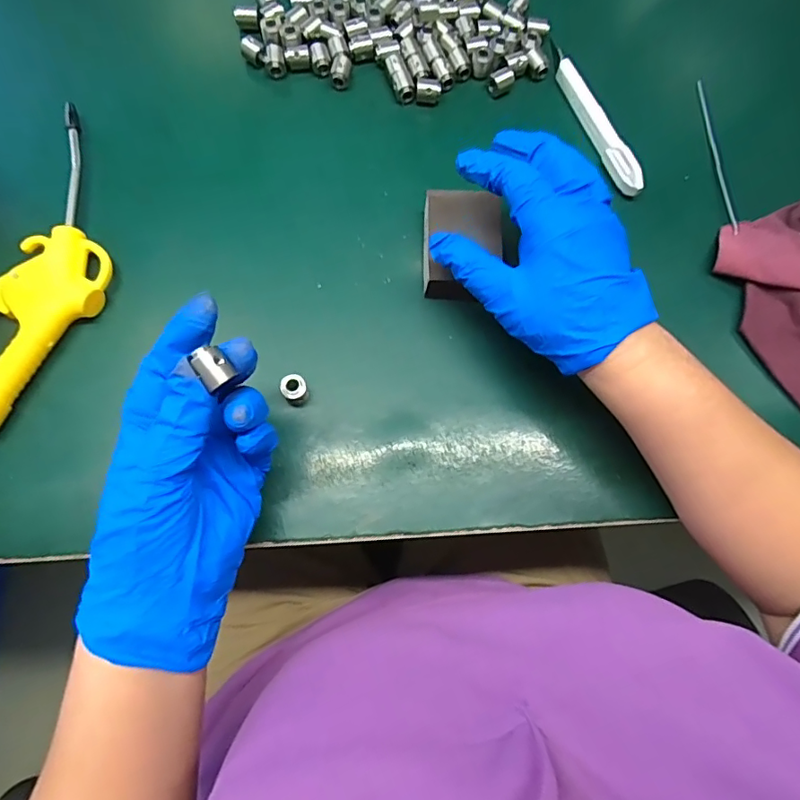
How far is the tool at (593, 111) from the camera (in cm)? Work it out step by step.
Edges: (553, 43), (641, 191)
Physical size across the view ~ 12.8 cm
Size in the image = sqrt((641 - 553)**2 + (191 - 43)**2) = 172 px
Focal length ~ 520 px
Distance from the camera = focal length * physical size / size in the image = 520 * 12.8 / 172 = 38.7 cm
